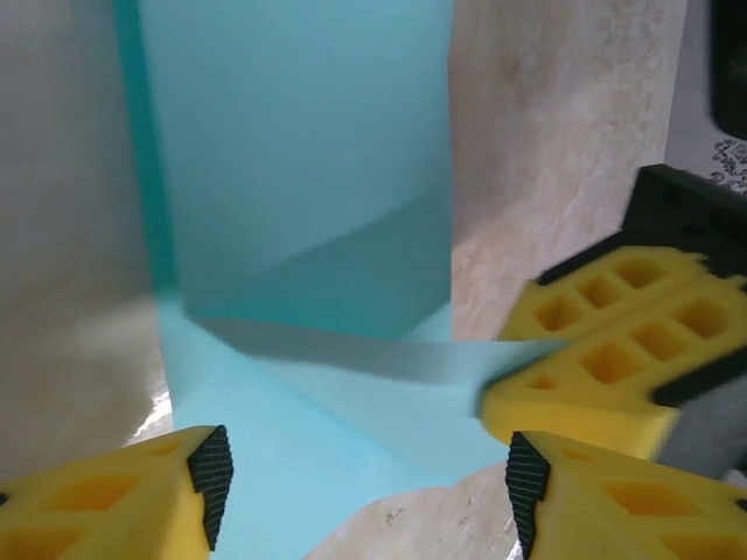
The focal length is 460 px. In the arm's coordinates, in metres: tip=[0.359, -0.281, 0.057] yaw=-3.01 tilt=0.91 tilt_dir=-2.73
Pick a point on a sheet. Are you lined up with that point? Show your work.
Sheet: pixel (304, 176)
Spot straight below the gripper: (248, 392)
Error right in the image ≈ 0.020 m
Error up in the image ≈ 0.054 m
Image right, in the arm's axes = (cos(yaw), sin(yaw)) = (cos(-3.01), sin(-3.01)) = (-0.991, -0.131)
Image up, in the arm's axes = (-sin(yaw), cos(yaw)) = (0.131, -0.991)
Move = error right · image right + error up · image up = 0.020 · (-0.991, -0.131) + 0.054 · (0.131, -0.991) = (-0.013, -0.056) m
Target = tip + move = (0.359, -0.281) + (-0.013, -0.056) = (0.346, -0.337) m
Distance to move = √((-0.013)² + (-0.056)²) = 0.057 m
Lined up (within 0.02 m)? 0.057 ≥ 0.02, so no
